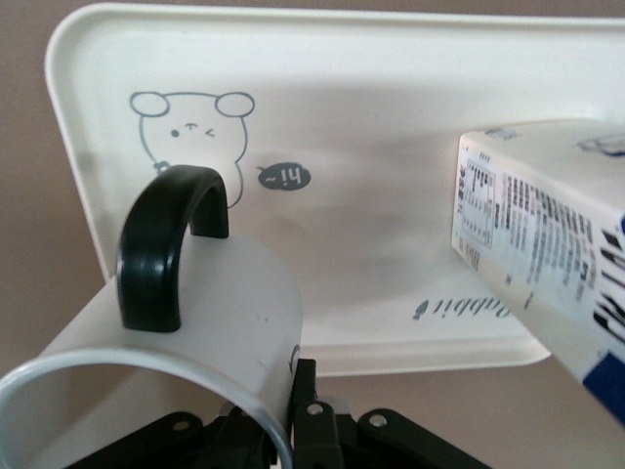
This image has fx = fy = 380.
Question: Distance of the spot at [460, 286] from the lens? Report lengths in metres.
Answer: Estimated at 0.254 m.

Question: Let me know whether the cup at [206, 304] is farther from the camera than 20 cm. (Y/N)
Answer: N

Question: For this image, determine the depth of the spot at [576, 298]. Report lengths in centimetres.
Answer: 14.3 cm.

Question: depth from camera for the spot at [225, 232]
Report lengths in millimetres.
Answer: It's 155 mm away.

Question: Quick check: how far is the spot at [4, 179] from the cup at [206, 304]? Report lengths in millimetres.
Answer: Close to 161 mm.

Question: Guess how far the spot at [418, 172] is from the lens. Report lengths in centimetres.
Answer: Around 21.4 cm.

